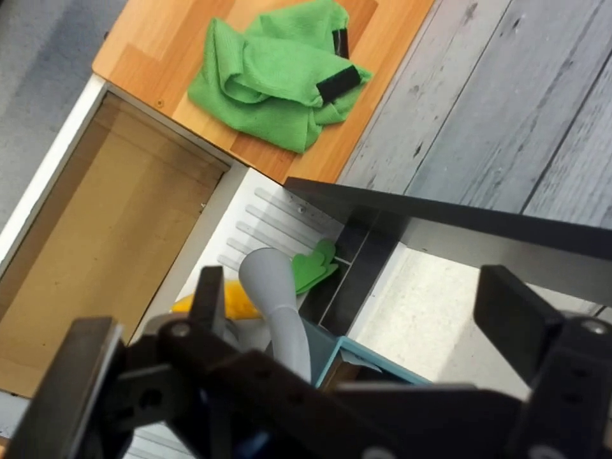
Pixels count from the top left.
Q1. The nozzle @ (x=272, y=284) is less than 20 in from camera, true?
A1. Yes

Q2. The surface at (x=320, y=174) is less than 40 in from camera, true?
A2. Yes

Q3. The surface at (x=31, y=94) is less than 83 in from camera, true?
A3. Yes

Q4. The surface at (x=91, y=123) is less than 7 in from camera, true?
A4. No

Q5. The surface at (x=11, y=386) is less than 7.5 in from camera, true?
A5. No

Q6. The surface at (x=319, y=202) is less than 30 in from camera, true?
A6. Yes

